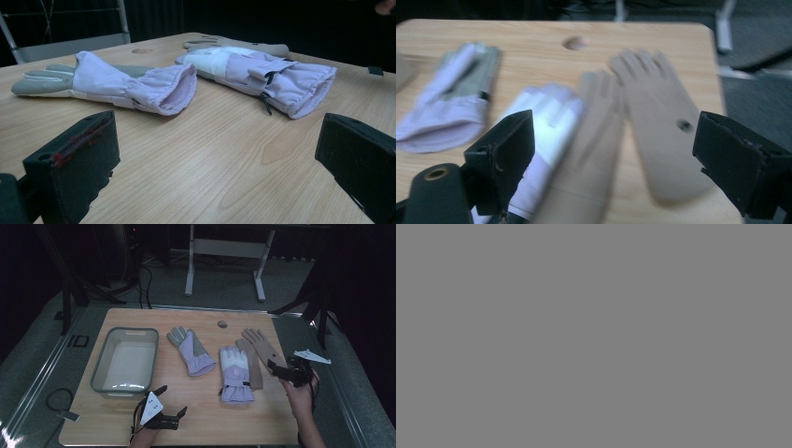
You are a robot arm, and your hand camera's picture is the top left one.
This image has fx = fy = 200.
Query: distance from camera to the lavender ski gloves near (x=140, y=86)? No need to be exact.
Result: 9 in.
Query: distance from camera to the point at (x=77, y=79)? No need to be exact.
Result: 10 in.
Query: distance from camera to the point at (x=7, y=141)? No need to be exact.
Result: 8 in.
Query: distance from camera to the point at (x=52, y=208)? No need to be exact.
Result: 2 in.
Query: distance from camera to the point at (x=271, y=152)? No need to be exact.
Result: 8 in.
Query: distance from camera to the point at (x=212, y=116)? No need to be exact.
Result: 10 in.
